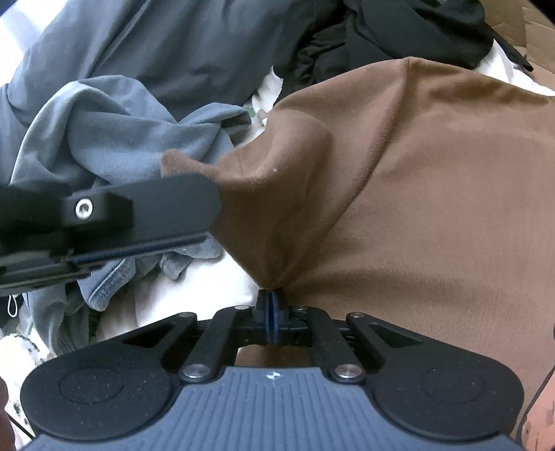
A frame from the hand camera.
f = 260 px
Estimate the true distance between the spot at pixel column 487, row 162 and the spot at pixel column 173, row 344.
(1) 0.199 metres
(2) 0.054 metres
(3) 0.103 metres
1
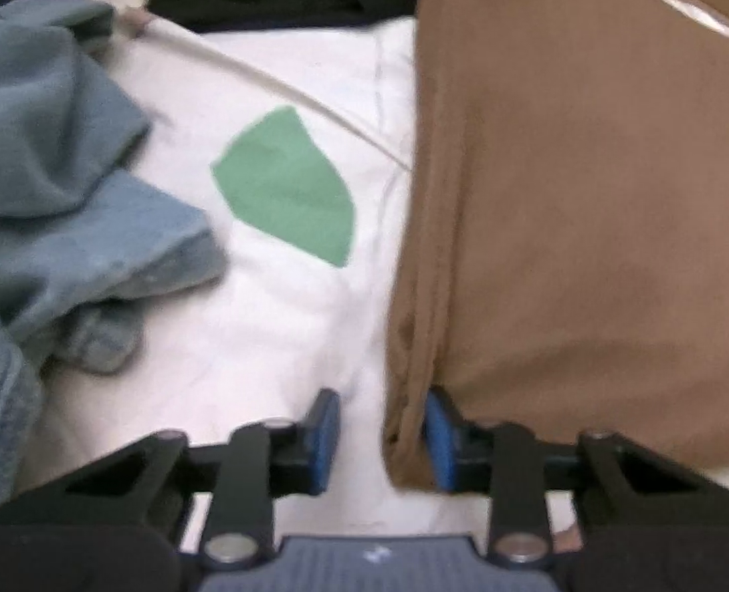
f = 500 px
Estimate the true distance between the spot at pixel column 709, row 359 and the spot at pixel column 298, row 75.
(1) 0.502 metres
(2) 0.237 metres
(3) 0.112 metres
2
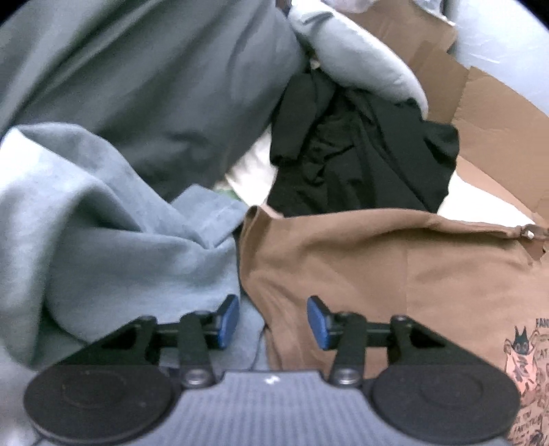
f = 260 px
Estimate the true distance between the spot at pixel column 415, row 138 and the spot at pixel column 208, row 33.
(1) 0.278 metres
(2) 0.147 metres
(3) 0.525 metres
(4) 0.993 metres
1
